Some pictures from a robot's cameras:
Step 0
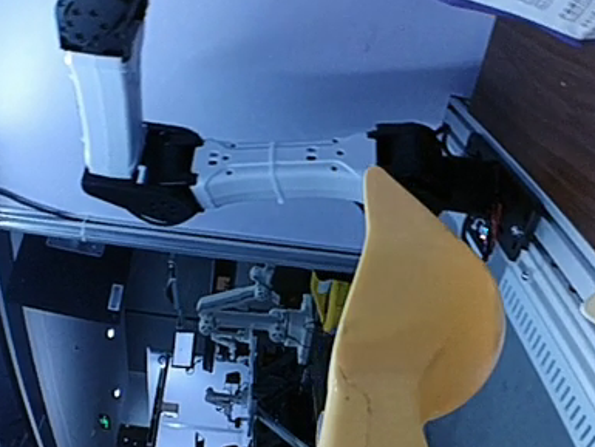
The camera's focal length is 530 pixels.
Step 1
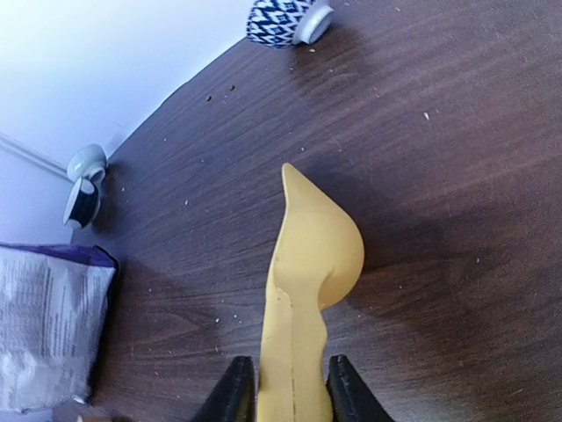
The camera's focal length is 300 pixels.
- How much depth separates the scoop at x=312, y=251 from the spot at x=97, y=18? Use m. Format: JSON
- {"value_m": 0.257}
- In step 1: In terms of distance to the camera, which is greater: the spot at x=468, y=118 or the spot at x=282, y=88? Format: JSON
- {"value": "spot at x=282, y=88"}
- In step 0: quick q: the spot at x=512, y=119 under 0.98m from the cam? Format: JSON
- {"value": true}
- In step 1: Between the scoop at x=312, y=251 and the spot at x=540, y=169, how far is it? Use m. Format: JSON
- {"value_m": 0.143}
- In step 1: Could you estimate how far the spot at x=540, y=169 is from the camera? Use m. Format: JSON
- {"value_m": 0.128}
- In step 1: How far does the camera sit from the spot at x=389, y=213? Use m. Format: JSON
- {"value_m": 0.182}
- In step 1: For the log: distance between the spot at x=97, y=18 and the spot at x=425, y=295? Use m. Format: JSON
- {"value_m": 0.618}
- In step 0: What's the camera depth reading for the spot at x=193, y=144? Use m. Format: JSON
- {"value_m": 0.558}
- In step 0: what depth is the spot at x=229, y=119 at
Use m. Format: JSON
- {"value_m": 0.753}
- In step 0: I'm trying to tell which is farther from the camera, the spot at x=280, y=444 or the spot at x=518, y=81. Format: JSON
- {"value": "spot at x=280, y=444"}
